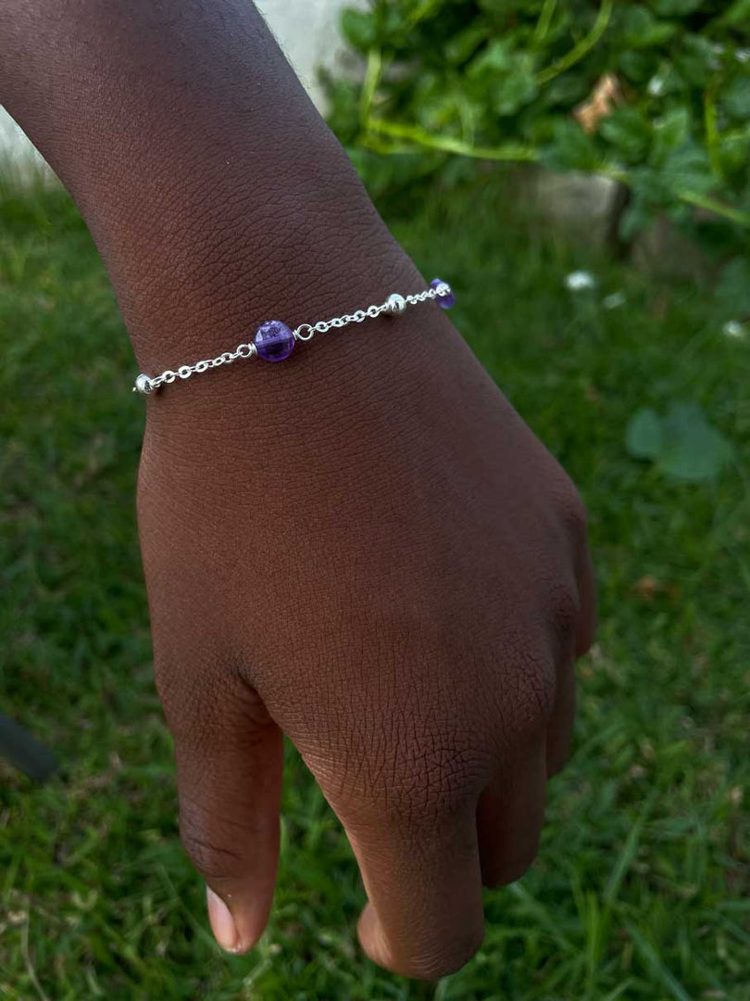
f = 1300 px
[INFO] straight-line distance the spot at pixel column 314, row 155 to the bracelet near column 286, row 338 (mm): 36
[INFO] the bracelet near column 286, row 338 depth estimate (mm): 224
[INFO] range to the spot at pixel column 314, row 155 (mm): 234
